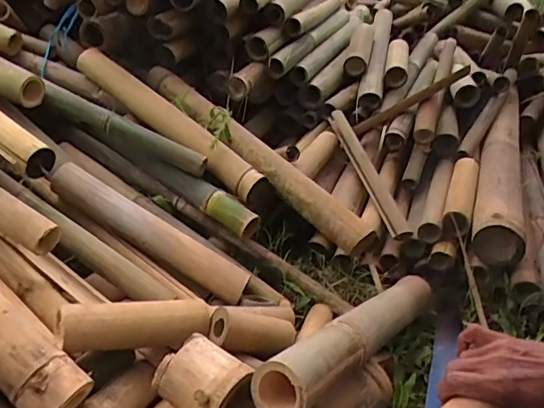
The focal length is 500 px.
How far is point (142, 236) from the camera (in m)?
0.872
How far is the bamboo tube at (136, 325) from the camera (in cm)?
70.4
